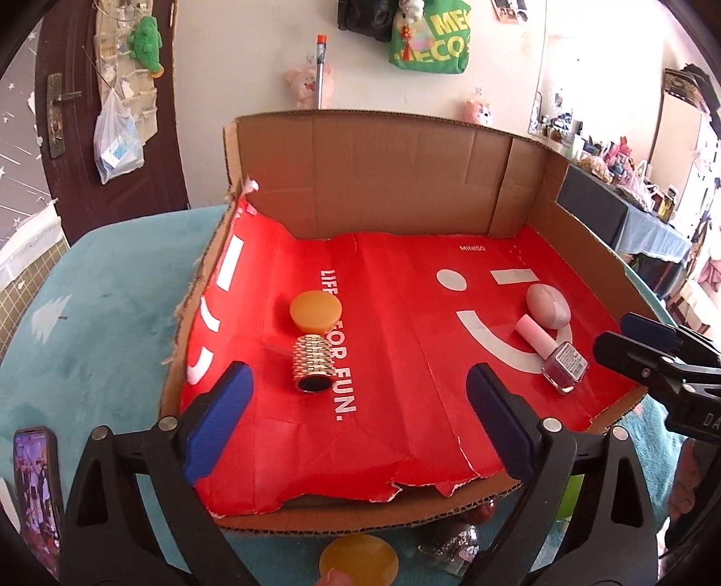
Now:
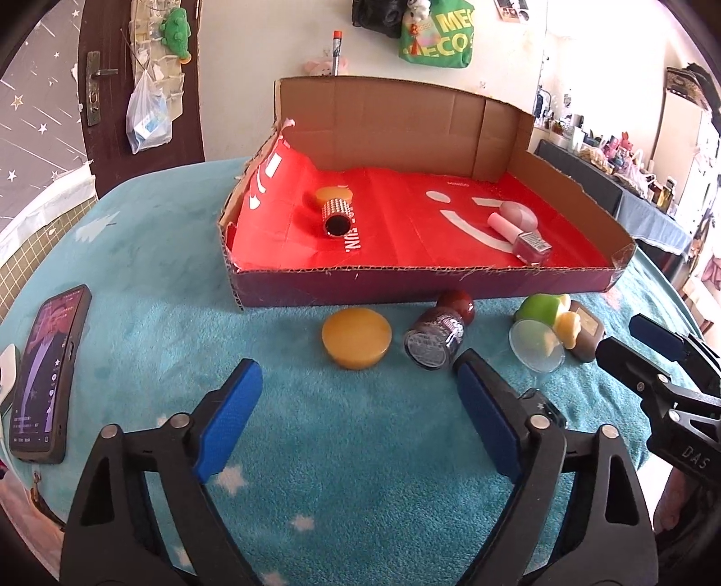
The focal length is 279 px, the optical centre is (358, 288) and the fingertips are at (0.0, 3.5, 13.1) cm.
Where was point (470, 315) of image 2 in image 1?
[487, 516]
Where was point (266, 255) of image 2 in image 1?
[231, 462]
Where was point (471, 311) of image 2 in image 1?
[491, 513]
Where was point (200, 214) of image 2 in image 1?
[152, 321]
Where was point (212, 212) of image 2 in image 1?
[164, 321]
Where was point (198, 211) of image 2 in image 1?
[149, 315]
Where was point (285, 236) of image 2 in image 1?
[253, 413]
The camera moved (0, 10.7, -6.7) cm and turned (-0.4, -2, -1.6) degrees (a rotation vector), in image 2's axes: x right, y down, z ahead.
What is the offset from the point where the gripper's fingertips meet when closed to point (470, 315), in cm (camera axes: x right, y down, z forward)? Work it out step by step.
In image 1: (487, 516)
Lens distortion: too large to triangulate
Depth by eye ≈ 16.4 cm
Right of the camera ≈ 7.0 cm
Down from the camera ≈ 1.7 cm
Offset = (right, down, depth) - fingertips = (7.0, 1.7, 16.4) - (0.0, 3.5, 13.1) = (7.0, -1.8, 3.3) cm
Between the fingers? no
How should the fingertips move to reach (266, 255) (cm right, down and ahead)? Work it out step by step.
In image 1: (231, 462)
Lens distortion: too large to triangulate
Depth by eye ≈ 18.1 cm
Right of the camera ≈ -6.2 cm
Down from the camera ≈ -2.2 cm
Offset = (right, down, depth) - fingertips = (-6.2, -2.2, 18.1) - (0.0, 3.5, 13.1) = (-6.2, -5.7, 5.0) cm
Between the fingers? no
